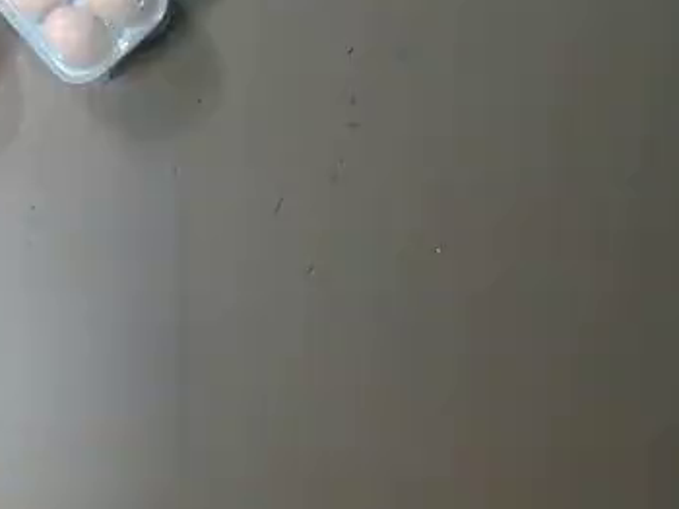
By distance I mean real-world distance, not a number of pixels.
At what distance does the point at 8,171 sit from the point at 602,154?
1.530ft

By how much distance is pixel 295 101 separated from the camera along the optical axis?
593 mm

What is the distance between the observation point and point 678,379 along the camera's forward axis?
632mm

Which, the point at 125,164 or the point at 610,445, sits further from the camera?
the point at 610,445

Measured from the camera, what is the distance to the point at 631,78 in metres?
0.611

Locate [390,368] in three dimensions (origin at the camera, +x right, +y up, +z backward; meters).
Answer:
(0.042, -0.094, -0.613)

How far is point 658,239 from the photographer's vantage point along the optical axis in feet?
2.040

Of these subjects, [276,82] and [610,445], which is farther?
[610,445]

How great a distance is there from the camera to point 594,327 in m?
0.623

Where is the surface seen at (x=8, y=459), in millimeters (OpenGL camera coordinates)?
(-275, -170, -596)

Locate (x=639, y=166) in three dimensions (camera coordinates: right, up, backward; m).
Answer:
(0.237, 0.069, -0.616)

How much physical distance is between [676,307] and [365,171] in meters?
0.279

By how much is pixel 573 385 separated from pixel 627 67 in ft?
0.839

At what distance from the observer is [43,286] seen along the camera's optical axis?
1.930ft

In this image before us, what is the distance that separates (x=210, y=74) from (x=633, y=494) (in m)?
0.493

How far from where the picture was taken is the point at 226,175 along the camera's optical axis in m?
0.593

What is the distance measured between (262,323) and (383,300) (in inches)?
3.89

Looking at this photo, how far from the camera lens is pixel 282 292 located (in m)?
0.603

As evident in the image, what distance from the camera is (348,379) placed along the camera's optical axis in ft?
2.007

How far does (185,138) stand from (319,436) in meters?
0.262
